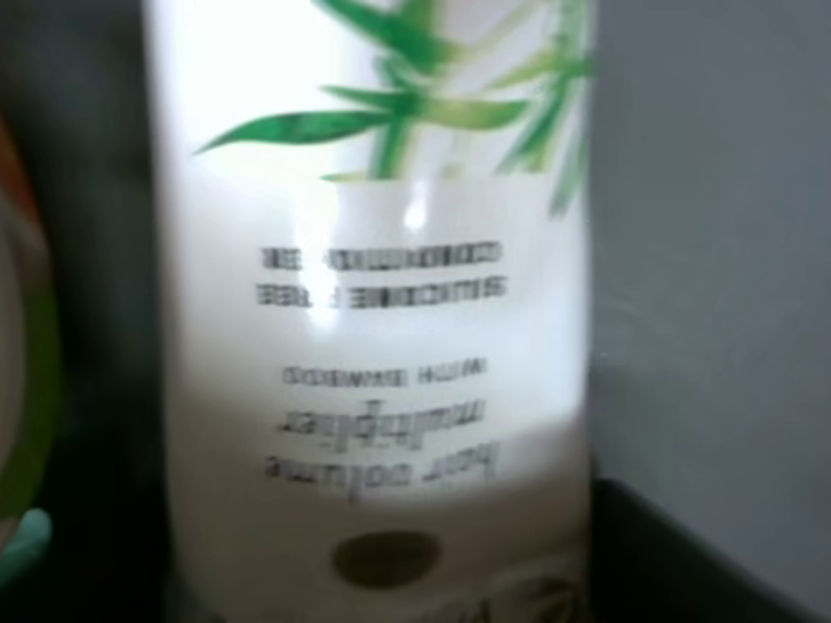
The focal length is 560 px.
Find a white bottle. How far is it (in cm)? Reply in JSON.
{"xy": [374, 312], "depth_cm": 6.8}
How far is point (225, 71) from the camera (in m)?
0.065
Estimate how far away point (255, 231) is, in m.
0.067
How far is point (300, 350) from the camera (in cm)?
6.8
